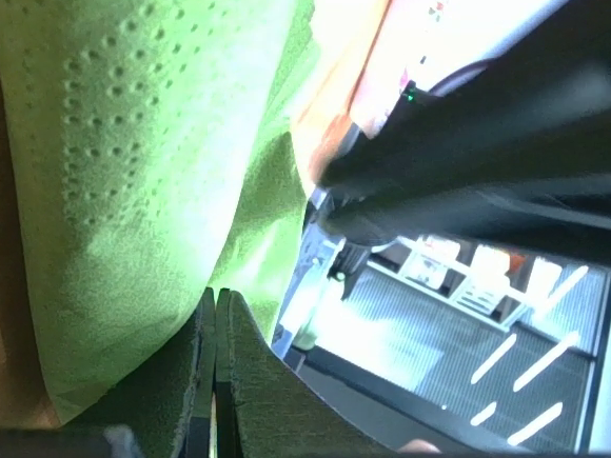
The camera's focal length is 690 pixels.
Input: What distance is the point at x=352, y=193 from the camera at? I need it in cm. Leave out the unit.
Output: 15.2
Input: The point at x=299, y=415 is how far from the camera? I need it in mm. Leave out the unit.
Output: 81
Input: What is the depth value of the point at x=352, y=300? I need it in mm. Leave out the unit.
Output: 4625
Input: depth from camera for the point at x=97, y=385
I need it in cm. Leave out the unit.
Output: 10.4
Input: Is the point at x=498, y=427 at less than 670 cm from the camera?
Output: Yes
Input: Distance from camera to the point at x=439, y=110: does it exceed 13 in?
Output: No
